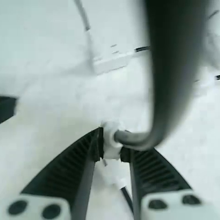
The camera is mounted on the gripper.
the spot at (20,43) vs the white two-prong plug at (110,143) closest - The white two-prong plug at (110,143).
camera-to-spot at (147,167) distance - 3.9 inches.
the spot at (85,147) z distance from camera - 4.5 inches.
